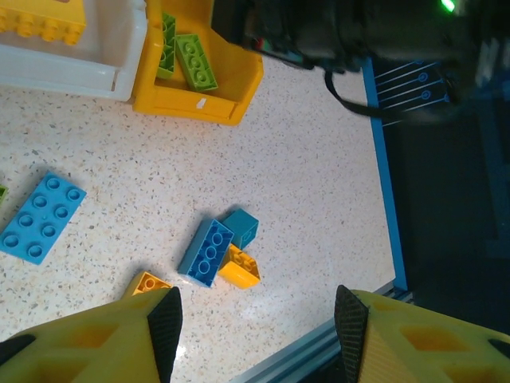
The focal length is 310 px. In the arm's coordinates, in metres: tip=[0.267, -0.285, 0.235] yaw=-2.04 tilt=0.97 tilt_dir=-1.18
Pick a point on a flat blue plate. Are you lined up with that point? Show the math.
Flat blue plate: pixel (41, 217)
Where the gripper would land if it went straight down: (73, 272)
Error right in the image ~ -0.030 m
Error up in the image ~ 0.041 m
Image right, in the arm's axes = (cos(yaw), sin(yaw)) = (cos(-2.04), sin(-2.04)) = (-0.452, -0.892)
Image up, in the arm's axes = (-sin(yaw), cos(yaw)) = (0.892, -0.452)
Move = error right * image right + error up * image up = -0.030 * (-0.452, -0.892) + 0.041 * (0.892, -0.452) = (0.050, 0.008) m
Goal = tip + move = (0.267, -0.285) + (0.050, 0.008) = (0.317, -0.277) m
Length of the move = sqrt(0.050**2 + 0.008**2) = 0.051 m
Lined up (within 0.02 m)? 0.051 >= 0.02, so no
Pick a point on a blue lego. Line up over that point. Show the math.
Blue lego: pixel (206, 251)
Where the gripper would land if it went straight down: (73, 272)
Error right in the image ~ 0.116 m
Error up in the image ~ 0.017 m
Image right, in the arm's axes = (cos(yaw), sin(yaw)) = (cos(-2.04), sin(-2.04)) = (-0.452, -0.892)
Image up, in the arm's axes = (-sin(yaw), cos(yaw)) = (0.892, -0.452)
Move = error right * image right + error up * image up = 0.116 * (-0.452, -0.892) + 0.017 * (0.892, -0.452) = (-0.037, -0.111) m
Goal = tip + move = (0.267, -0.285) + (-0.037, -0.111) = (0.230, -0.396) m
Length of the move = sqrt((-0.037)**2 + (-0.111)**2) = 0.117 m
Lined up before the move (within 0.02 m)? 0.117 >= 0.02, so no
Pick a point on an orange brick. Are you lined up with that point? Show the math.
Orange brick: pixel (147, 282)
Where the gripper would land if it went straight down: (73, 272)
Error right in the image ~ 0.058 m
Error up in the image ~ -0.010 m
Image right, in the arm's axes = (cos(yaw), sin(yaw)) = (cos(-2.04), sin(-2.04)) = (-0.452, -0.892)
Image up, in the arm's axes = (-sin(yaw), cos(yaw)) = (0.892, -0.452)
Move = error right * image right + error up * image up = 0.058 * (-0.452, -0.892) + (-0.010) * (0.892, -0.452) = (-0.035, -0.047) m
Goal = tip + move = (0.267, -0.285) + (-0.035, -0.047) = (0.232, -0.332) m
Length of the move = sqrt((-0.035)**2 + (-0.047)**2) = 0.059 m
Lined up (within 0.02 m)? 0.059 >= 0.02, so no
